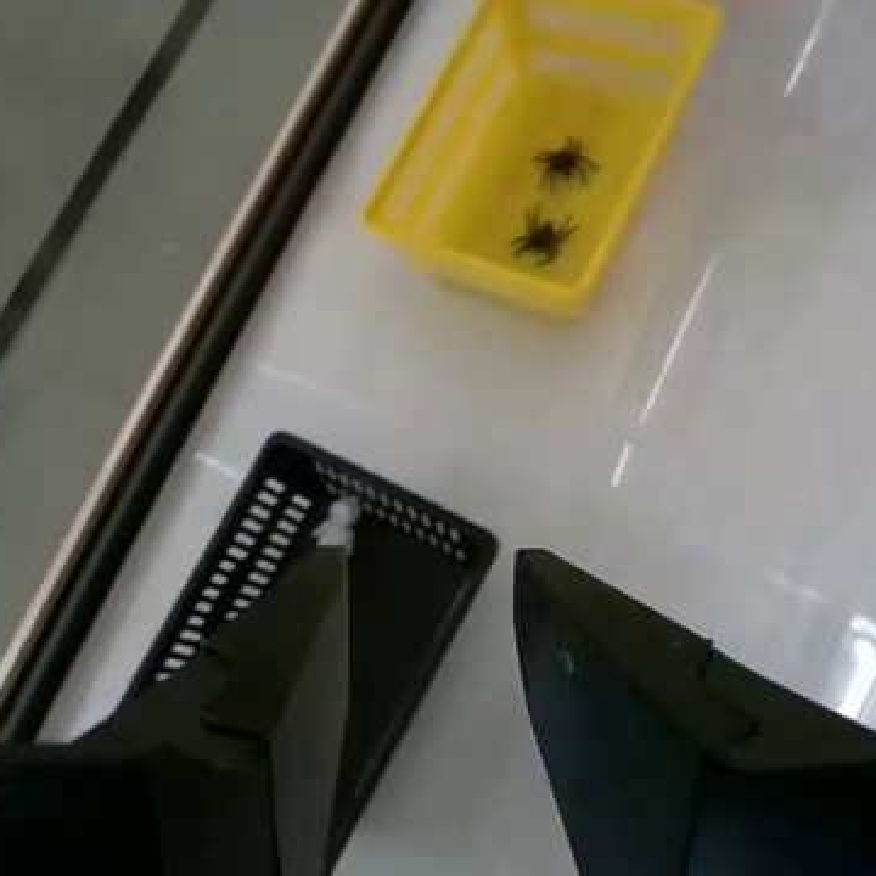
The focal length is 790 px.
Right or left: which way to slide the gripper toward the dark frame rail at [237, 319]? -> Left.
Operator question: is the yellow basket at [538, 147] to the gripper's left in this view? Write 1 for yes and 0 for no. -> 0
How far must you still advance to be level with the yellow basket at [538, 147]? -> About 33.8 centimetres.
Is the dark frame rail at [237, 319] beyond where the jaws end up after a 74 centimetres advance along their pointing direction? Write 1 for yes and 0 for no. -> 0
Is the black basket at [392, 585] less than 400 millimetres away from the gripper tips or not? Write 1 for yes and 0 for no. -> 1
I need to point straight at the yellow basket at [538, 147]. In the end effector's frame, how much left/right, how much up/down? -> 8.0 centimetres to the right / 6.2 centimetres up.
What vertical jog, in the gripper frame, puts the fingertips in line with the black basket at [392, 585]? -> 12.8 centimetres down.
